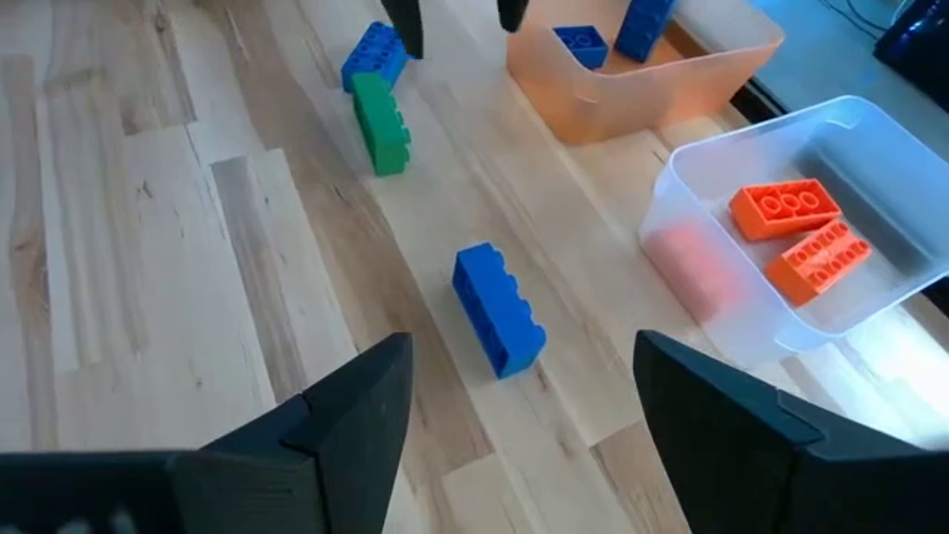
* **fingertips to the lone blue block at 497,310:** 5.2 in
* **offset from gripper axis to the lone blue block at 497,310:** left 0.2 in and down 1.9 in
